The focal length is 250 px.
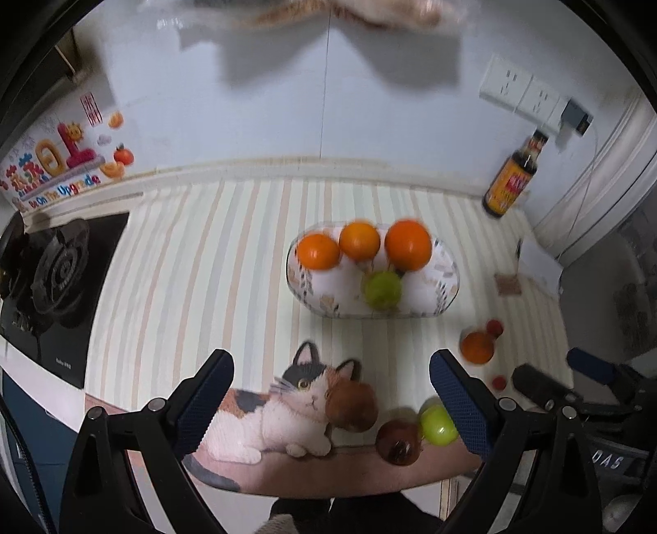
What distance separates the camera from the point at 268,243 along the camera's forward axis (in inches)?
16.41

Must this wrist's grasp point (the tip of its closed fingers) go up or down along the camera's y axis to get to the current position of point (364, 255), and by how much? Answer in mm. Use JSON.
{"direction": "up", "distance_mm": 71}

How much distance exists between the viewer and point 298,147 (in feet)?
1.413

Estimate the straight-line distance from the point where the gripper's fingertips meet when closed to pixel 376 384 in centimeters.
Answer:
23.5

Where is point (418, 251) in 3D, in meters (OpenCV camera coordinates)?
(0.128, -0.041, 0.347)

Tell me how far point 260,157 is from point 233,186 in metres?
0.082

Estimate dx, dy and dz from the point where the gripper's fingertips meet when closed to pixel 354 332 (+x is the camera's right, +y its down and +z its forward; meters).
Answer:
(0.035, 0.042, 0.228)

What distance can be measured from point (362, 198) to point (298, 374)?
344 mm

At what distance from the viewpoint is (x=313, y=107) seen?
13.88 inches

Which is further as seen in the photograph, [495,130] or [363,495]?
[495,130]

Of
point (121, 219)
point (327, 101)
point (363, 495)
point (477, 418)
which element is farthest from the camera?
point (121, 219)

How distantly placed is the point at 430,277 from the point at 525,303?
9.42 inches

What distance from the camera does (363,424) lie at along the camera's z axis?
0.257 metres

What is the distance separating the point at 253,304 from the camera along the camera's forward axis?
36.7 cm

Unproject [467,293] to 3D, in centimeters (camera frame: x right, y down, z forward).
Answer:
(24.4, 2.6, 40.1)

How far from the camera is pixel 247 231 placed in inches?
16.76

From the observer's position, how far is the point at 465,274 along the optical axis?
0.418m

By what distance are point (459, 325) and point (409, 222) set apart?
0.619 feet

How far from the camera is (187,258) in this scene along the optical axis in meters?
0.393

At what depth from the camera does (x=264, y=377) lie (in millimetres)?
321

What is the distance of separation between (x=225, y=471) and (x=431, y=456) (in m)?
0.294

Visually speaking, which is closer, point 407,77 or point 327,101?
point 407,77

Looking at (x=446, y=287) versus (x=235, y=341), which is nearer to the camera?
(x=235, y=341)

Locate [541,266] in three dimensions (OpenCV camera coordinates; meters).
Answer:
(0.474, -0.030, 0.418)

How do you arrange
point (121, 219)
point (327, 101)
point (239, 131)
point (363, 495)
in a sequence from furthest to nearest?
point (121, 219), point (239, 131), point (327, 101), point (363, 495)

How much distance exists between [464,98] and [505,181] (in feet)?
0.662

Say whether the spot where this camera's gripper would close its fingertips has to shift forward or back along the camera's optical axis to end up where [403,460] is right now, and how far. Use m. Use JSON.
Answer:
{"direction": "forward", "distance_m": 0.101}
